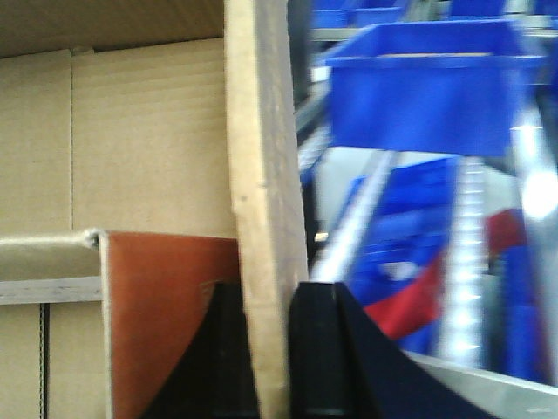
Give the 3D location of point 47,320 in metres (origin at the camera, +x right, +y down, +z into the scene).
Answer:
(-0.143, 0.078, 0.275)

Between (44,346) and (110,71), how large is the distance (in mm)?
185

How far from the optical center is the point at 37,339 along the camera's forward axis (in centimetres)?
27.7

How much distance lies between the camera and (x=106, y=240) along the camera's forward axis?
11.2cm

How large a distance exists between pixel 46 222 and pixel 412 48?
3.005 ft

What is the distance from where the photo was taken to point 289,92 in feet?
0.554

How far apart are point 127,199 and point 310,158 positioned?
48.8cm

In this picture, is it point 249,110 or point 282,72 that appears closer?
point 249,110

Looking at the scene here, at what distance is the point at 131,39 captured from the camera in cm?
29.5

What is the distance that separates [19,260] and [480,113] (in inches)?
27.81

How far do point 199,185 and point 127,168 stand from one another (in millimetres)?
50

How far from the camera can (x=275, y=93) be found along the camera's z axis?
0.119m

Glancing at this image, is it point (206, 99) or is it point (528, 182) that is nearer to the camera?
point (206, 99)

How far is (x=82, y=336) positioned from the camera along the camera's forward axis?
273mm

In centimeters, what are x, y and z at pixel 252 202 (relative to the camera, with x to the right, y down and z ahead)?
(-0.5, 0.1, 8.6)

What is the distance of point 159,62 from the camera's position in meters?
0.300

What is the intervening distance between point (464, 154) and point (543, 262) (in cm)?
29.2

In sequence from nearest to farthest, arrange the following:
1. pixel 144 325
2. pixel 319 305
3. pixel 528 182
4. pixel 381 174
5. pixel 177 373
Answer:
pixel 177 373 < pixel 319 305 < pixel 144 325 < pixel 528 182 < pixel 381 174

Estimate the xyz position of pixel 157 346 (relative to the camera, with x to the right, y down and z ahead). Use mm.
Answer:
(-35, 44, 127)

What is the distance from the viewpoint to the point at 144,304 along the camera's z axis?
0.401ft

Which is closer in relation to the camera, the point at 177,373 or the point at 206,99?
the point at 177,373

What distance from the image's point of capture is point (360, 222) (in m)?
0.713

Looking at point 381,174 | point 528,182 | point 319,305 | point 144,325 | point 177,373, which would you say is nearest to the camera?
point 177,373
